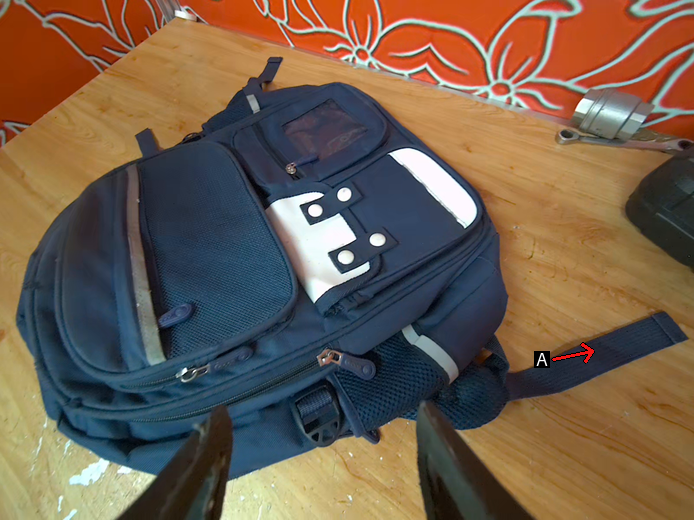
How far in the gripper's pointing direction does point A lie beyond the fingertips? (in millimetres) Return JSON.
{"value_mm": 127}

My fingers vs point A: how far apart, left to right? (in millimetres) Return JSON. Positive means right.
{"right_mm": 240}

